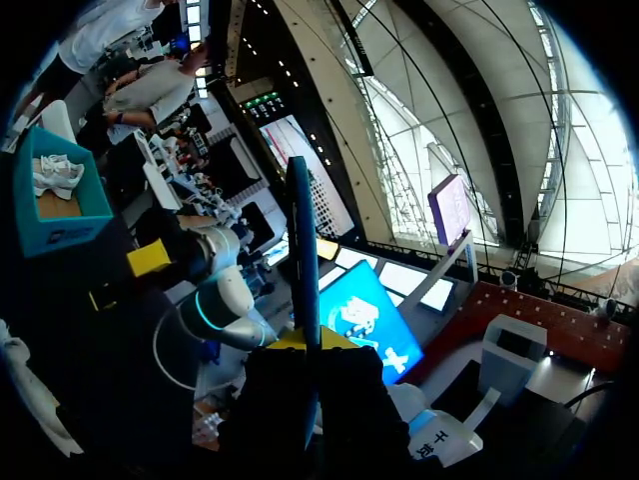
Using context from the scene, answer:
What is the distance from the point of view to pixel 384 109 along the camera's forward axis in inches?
201.05

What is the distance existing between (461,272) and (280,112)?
24.115ft

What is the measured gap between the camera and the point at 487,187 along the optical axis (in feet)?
12.128

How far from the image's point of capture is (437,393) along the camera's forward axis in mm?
1395

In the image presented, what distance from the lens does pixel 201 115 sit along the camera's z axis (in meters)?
5.709

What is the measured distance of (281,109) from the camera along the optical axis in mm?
6439

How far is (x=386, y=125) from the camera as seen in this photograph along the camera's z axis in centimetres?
542.9

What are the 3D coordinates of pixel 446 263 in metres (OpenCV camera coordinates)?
(1.438, 0.206, 2.034)

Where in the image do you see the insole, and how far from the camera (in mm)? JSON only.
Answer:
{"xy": [304, 260], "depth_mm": 88}

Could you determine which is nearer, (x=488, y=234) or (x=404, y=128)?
(x=488, y=234)

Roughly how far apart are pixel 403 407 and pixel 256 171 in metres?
7.626

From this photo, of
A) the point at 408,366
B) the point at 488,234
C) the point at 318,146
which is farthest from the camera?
the point at 318,146

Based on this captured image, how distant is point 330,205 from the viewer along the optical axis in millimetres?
7033

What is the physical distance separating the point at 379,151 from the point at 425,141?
66.44 inches

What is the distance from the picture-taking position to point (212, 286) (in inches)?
14.99

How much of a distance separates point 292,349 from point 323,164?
7.378 meters

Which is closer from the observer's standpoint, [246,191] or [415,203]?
[415,203]

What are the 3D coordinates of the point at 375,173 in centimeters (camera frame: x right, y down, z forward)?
(187.6, -229.5, 635.2)
